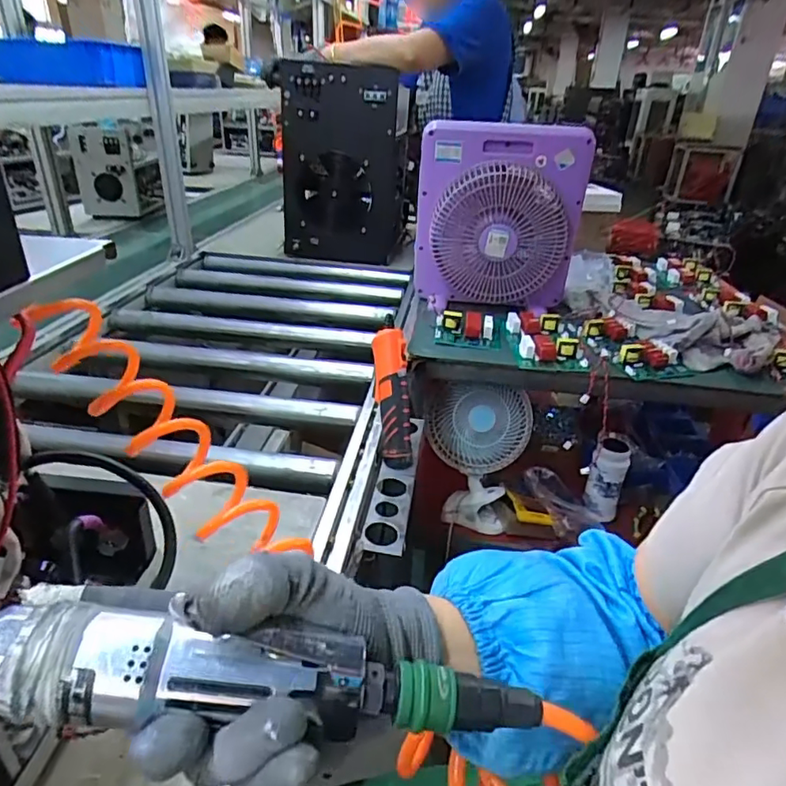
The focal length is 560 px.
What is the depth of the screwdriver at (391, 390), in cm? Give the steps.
Edges: (387, 328), (396, 469)
True span parallel to the image plane: about 20.2 cm
Span in pixels = sqrt((396 - 387)^2 + (469 - 328)^2) = 141 px
Depth = focal length * true span / span in pixels = 560 * 20.2 / 141 = 80.2 cm
